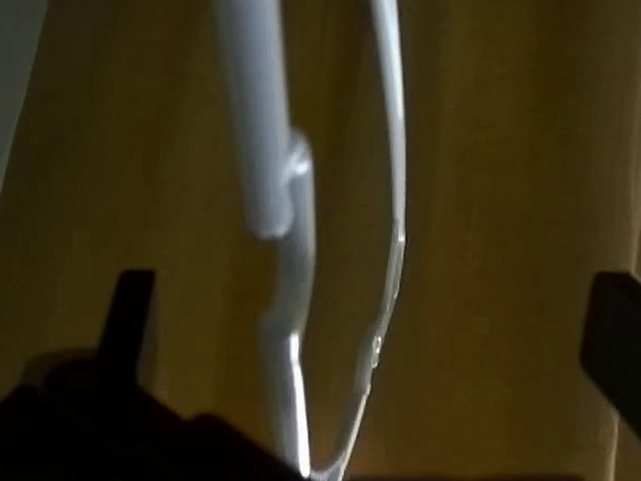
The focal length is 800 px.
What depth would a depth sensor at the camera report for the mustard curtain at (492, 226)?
1081 millimeters
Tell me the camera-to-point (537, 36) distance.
1132 millimeters
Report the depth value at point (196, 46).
1097 millimeters
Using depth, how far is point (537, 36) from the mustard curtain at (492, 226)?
277 millimeters
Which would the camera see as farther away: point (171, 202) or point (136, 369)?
point (171, 202)
